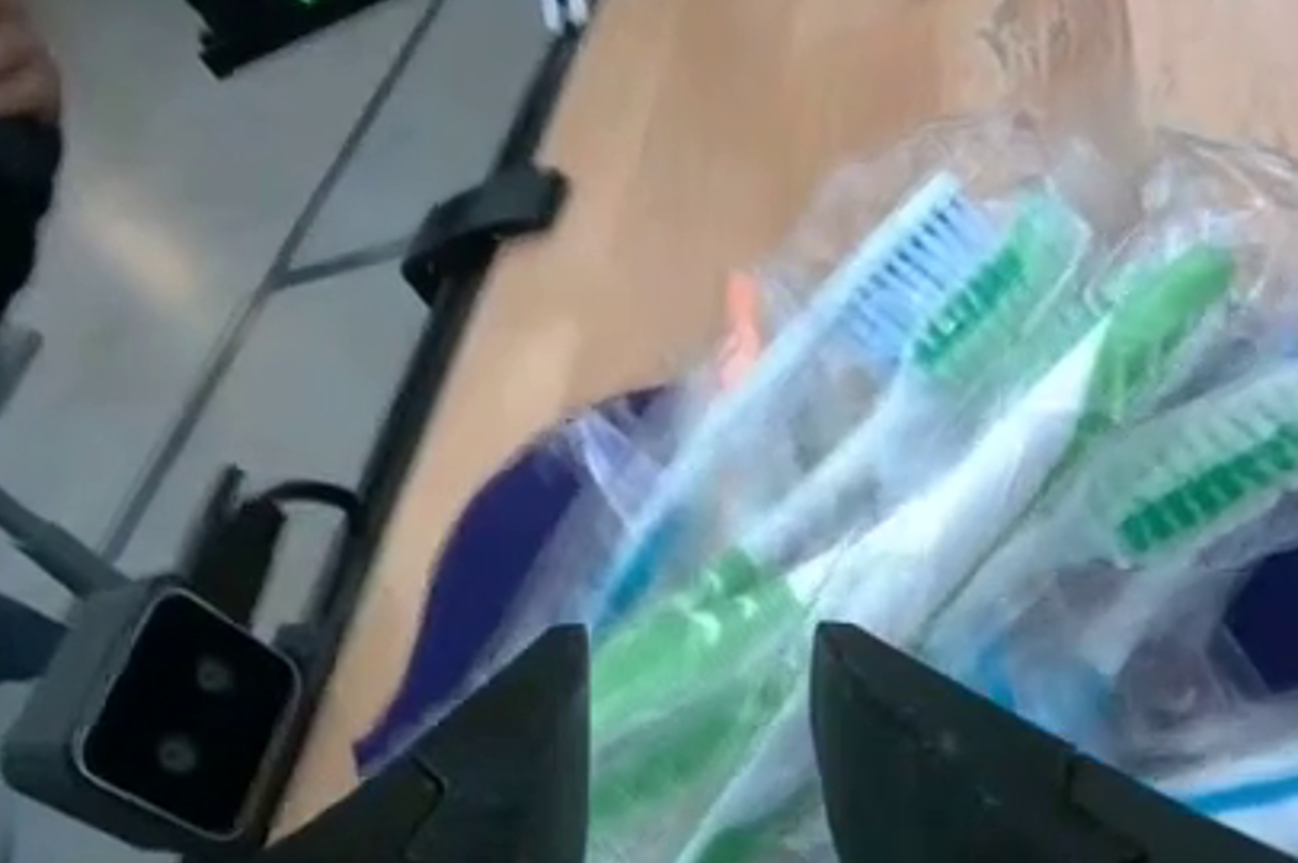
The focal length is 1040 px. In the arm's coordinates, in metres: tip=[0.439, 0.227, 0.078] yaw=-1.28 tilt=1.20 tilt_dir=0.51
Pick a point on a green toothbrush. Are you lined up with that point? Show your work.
Green toothbrush: pixel (669, 691)
Going straight down, the gripper lands at: (804, 789)
Gap right in the image ~ -0.013 m
Gap up in the image ~ 0.012 m
Image right, in the arm's axes = (cos(yaw), sin(yaw)) = (cos(-1.28), sin(-1.28)) = (0.287, -0.958)
Image up, in the arm's axes = (-sin(yaw), cos(yaw)) = (0.958, 0.287)
Move = gap right * image right + gap up * image up = -0.013 * (0.287, -0.958) + 0.012 * (0.958, 0.287) = (0.008, 0.016) m
Target = tip + move = (0.439, 0.227) + (0.008, 0.016) = (0.447, 0.243) m
Distance to move = sqrt(0.008**2 + 0.016**2) = 0.018 m
Lined up (within 0.02 m)? 0.018 < 0.02, so yes
